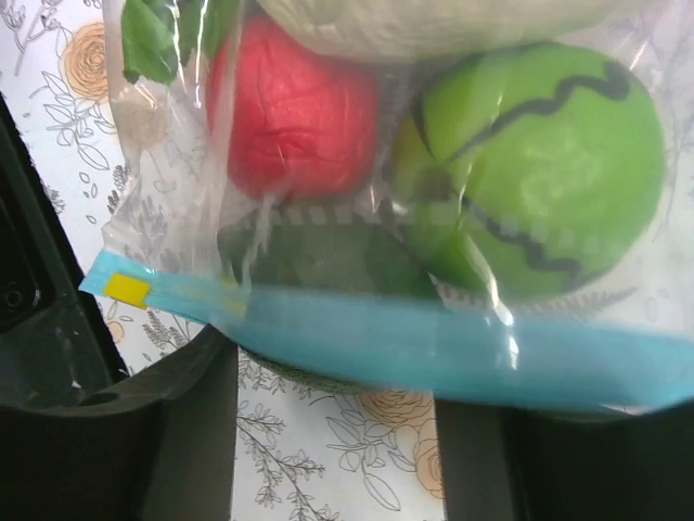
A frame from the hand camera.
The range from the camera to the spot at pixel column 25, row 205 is 21.8 centimetres.
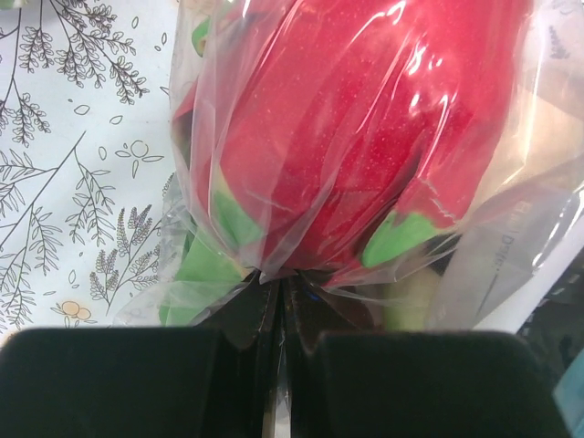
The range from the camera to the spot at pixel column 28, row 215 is 18.0 centimetres.
